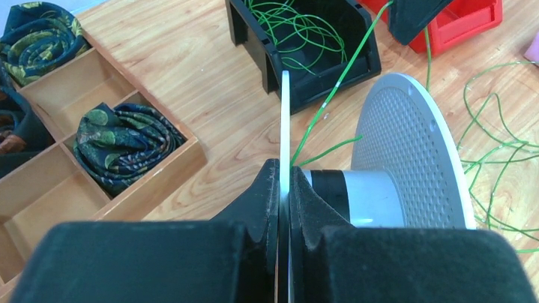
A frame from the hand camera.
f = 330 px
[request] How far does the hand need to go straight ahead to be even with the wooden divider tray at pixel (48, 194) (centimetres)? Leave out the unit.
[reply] 6.6
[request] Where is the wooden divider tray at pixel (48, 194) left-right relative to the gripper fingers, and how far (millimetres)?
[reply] left by 232
